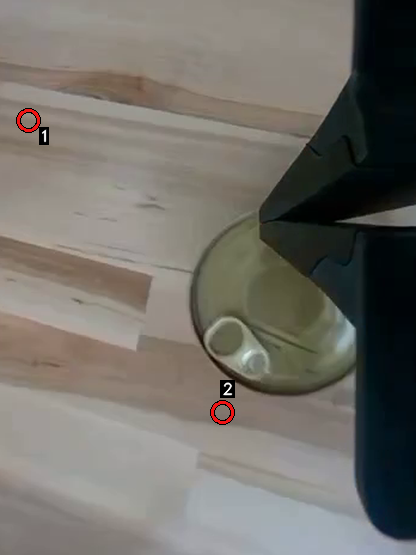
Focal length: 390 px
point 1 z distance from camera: 22 cm
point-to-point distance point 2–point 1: 20 cm
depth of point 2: 22 cm
